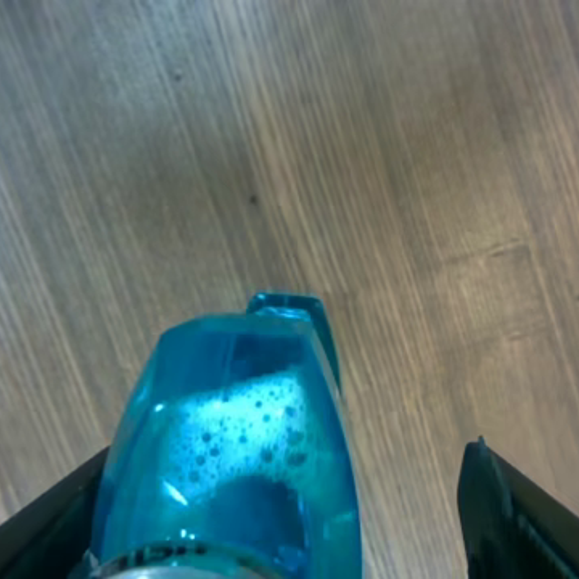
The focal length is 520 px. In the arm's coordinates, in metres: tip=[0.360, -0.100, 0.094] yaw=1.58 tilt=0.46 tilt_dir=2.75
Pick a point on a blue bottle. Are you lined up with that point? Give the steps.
Blue bottle: at (227, 500)
Spot straight below the gripper: (242, 369)
Offset right in the image ≈ -0.013 m
Offset up in the image ≈ 0.004 m
Image right, in the arm's axes = (cos(yaw), sin(yaw)) = (cos(1.58), sin(1.58)) = (-0.009, 1.000)
Image up, in the arm's axes = (-sin(yaw), cos(yaw)) = (-1.000, -0.009)
Move = offset right × image right + offset up × image up = -0.013 × (-0.009, 1.000) + 0.004 × (-1.000, -0.009) = (-0.004, -0.013) m
Goal = tip + move = (0.360, -0.100) + (-0.004, -0.013) = (0.356, -0.113) m
Distance to move = √((-0.004)² + (-0.013)²) = 0.014 m
Lined up (within 0.02 m)? 0.014 < 0.02, so yes
